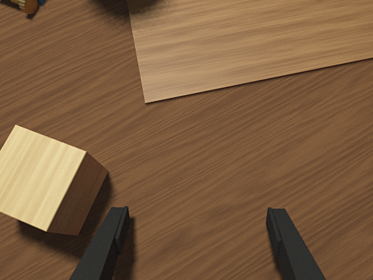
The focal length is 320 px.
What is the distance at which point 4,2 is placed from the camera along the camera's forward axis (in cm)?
21.8

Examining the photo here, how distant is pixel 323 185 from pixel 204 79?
89 mm

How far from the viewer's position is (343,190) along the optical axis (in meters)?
0.169

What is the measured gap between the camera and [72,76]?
0.197 metres

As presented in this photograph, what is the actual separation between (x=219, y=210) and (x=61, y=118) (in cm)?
10.5

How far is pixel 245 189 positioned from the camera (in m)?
0.171

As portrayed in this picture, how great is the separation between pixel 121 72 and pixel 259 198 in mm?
110

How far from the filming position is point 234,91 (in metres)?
0.190

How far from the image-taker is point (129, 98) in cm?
19.1

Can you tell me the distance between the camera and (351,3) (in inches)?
8.07

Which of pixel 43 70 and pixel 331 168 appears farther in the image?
pixel 43 70

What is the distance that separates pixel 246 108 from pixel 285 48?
0.046m

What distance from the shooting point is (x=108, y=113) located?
18.8 cm

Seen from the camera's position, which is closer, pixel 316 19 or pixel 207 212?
pixel 207 212

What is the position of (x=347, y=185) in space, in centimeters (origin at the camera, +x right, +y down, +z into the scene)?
(8.5, 2.4, 17.0)

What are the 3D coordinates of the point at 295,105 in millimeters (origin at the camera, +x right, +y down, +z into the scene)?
(63, -20, 185)
